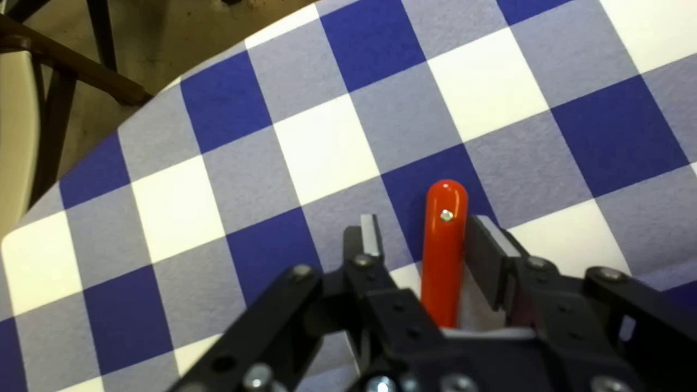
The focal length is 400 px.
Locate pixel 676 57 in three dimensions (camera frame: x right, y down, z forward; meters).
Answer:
(0.143, -0.060, 0.174)

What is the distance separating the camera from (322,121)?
0.197 m

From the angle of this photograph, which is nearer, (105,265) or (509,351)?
(509,351)

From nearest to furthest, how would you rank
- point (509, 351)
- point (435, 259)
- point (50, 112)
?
point (509, 351) → point (435, 259) → point (50, 112)

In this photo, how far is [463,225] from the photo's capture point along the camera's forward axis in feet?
0.566

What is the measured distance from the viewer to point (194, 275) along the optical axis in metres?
0.198

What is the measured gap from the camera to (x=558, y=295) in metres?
0.104

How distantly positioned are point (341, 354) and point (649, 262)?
13.6 centimetres

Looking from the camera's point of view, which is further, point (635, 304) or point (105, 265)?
point (105, 265)

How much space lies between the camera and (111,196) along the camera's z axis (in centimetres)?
21.1

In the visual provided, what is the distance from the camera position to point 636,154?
17.2 centimetres

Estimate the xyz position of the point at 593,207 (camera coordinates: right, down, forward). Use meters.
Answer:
(0.105, 0.005, 0.171)

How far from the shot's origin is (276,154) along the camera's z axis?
0.652ft

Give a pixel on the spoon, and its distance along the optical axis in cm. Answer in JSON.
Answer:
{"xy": [446, 253], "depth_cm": 16.9}

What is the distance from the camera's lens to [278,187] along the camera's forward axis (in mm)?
197

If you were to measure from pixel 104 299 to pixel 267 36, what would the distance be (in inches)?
6.26

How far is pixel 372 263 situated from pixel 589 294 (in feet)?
0.215

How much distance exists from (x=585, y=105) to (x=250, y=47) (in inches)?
6.46
